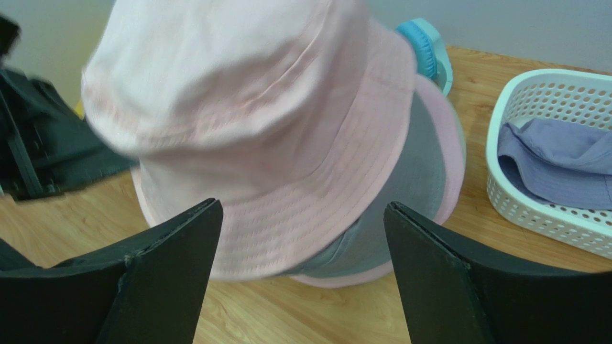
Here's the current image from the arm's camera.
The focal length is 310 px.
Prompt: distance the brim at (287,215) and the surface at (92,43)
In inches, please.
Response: 30 in

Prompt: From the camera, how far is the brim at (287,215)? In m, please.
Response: 0.19 m

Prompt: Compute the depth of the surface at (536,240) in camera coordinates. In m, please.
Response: 0.39 m

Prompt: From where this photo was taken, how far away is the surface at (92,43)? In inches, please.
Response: 28 in

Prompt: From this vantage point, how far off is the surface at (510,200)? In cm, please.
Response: 36 cm

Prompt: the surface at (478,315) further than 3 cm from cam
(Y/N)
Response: Y

